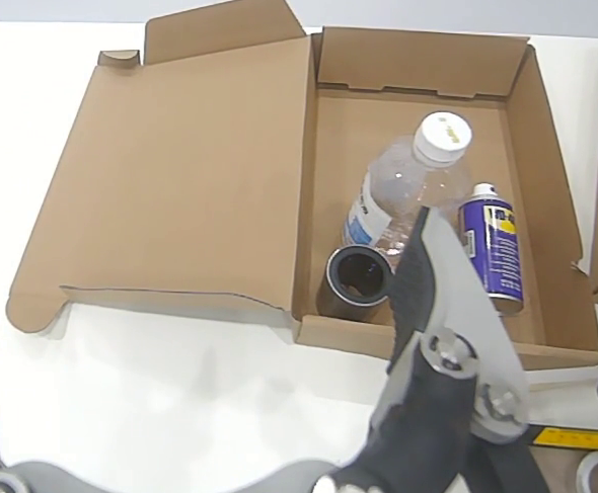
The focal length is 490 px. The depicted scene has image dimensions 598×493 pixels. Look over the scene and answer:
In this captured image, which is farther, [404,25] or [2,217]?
[404,25]

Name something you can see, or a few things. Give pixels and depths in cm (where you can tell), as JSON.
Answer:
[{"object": "black cylinder", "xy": [354, 280], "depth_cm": 40.8}, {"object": "clear bottle", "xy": [405, 191]}, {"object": "blue spray can", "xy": [495, 234], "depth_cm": 45.1}]

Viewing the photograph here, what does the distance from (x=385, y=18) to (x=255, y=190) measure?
5.233ft

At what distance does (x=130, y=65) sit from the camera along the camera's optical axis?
55.1 cm

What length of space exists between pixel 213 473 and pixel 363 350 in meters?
0.154

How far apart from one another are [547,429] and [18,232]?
0.492 metres

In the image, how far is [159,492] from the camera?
0.382 m

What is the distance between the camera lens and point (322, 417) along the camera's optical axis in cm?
42.1

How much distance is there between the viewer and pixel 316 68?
549 millimetres

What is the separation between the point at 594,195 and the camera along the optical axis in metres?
0.535

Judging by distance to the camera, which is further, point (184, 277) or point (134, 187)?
point (134, 187)

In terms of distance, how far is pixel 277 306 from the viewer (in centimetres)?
37.4

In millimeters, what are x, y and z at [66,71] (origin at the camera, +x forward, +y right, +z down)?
(553, -290, -221)

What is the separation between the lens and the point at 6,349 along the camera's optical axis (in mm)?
409

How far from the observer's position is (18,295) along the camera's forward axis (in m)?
0.421

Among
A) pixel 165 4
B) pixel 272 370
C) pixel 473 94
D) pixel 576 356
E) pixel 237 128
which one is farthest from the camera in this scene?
pixel 165 4

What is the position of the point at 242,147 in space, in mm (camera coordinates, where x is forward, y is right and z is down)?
(462, -51, -94)

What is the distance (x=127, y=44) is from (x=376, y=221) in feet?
1.347
